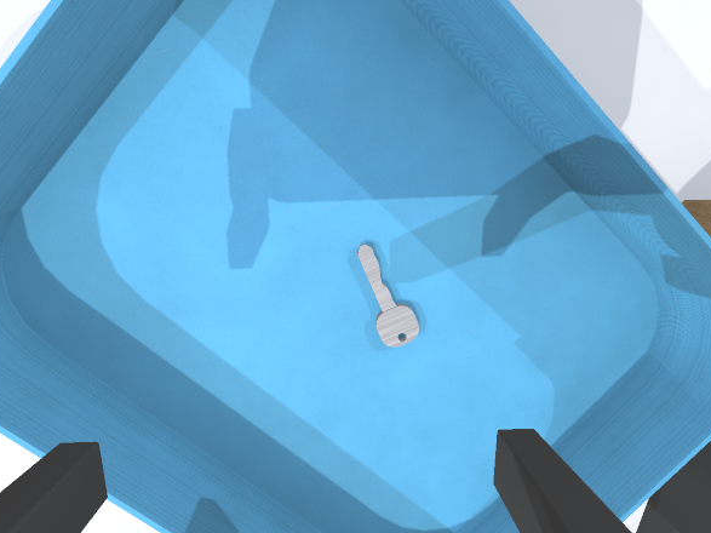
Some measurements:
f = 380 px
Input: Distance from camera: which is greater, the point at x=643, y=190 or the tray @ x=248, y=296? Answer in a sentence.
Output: It would be the tray @ x=248, y=296.
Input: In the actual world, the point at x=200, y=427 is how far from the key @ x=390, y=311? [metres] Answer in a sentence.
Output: That's roughly 0.106 meters.
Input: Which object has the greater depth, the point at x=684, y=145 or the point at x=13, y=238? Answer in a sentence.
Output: The point at x=684, y=145 is the farther one.
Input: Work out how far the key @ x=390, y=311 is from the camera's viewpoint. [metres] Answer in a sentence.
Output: The camera is 0.172 meters from the key @ x=390, y=311.
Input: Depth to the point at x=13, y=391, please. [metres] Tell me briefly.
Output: About 0.136 meters from the camera.
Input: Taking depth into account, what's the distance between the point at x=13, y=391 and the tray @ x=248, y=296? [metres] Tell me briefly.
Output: Close to 0.091 meters.
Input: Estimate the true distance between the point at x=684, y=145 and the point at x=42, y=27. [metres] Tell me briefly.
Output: 0.253 meters
